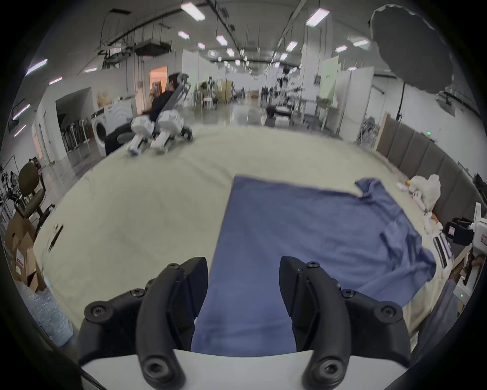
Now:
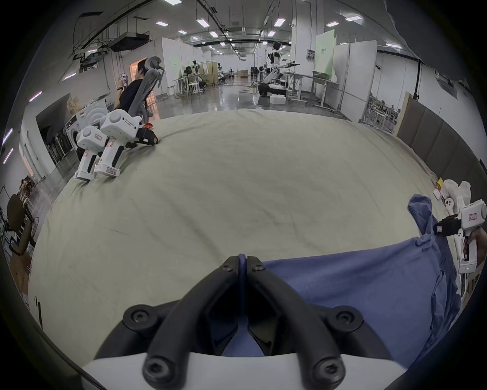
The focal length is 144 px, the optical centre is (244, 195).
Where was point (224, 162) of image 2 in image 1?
[237, 152]
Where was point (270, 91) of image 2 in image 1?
[277, 113]
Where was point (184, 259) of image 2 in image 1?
[218, 181]
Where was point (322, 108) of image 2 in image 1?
[323, 132]
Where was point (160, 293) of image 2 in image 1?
[204, 192]
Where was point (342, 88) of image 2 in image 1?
[341, 112]
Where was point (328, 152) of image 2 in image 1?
[300, 153]
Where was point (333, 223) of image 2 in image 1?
[290, 178]
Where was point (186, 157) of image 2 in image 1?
[215, 149]
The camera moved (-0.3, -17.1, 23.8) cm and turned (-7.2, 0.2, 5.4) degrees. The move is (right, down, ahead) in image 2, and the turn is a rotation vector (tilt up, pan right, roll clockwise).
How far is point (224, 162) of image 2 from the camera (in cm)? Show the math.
Same point in image 1: (237, 152)
Lens distortion: small
Without the rotation = (237, 152) rotated by (7.2, -0.2, -5.4) degrees = (231, 132)
Parallax in y = 132 − 162 = -30 px
Pixels from centre = 132 − 195 = -63 px
Depth = (focal length × move down − pixels from centre × move ahead) / parallax = (144 × (-17.1) − (-63) × 23.8) / (-30) = (-2462.4 − (-1499.4)) / (-30) = -963 / (-30) = 32.1 cm
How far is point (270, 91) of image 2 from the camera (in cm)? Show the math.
Same point in image 1: (277, 113)
Lens distortion: too large to triangulate
Estimated depth ≈ 281.6 cm
